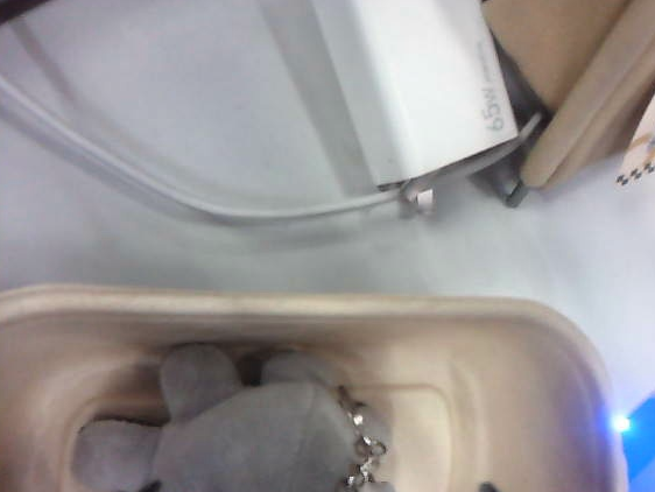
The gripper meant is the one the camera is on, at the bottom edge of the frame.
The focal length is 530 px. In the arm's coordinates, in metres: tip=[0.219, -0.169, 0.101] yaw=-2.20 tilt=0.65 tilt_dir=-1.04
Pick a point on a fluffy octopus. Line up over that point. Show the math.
Fluffy octopus: at (241, 458)
Spot straight below the gripper: (297, 455)
Error right in the picture ≈ -0.012 m
Error up in the picture ≈ -0.001 m
Picture right, in the arm's axes = (cos(yaw), sin(yaw)) = (cos(-2.20), sin(-2.20)) = (-0.589, -0.808)
Picture up, in the arm's axes = (-sin(yaw), cos(yaw)) = (0.808, -0.589)
Move = error right * picture right + error up * picture up = -0.012 * (-0.589, -0.808) + (-0.001) * (0.808, -0.589) = (0.006, 0.010) m
Goal = tip + move = (0.219, -0.169) + (0.006, 0.010) = (0.225, -0.159) m
Distance to move = sqrt(0.006^2 + 0.010^2) = 0.012 m
Lined up before moving (within 0.02 m)? 0.012 < 0.02, so yes
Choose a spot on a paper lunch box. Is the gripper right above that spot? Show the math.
Paper lunch box: at (549, 346)
Spot straight below the gripper: (297, 455)
Error right in the picture ≈ 0.076 m
Error up in the picture ≈ 0.025 m
Picture right, in the arm's axes = (cos(yaw), sin(yaw)) = (cos(-2.20), sin(-2.20)) = (-0.589, -0.808)
Picture up, in the arm's axes = (-sin(yaw), cos(yaw)) = (0.808, -0.589)
Move = error right * picture right + error up * picture up = 0.076 * (-0.589, -0.808) + 0.025 * (0.808, -0.589) = (-0.025, -0.076) m
Goal = tip + move = (0.219, -0.169) + (-0.025, -0.076) = (0.194, -0.245) m
Distance to move = sqrt((-0.025)^2 + (-0.076)^2) = 0.080 m
Lined up (within 0.02 m)? 0.080 >= 0.02, so no
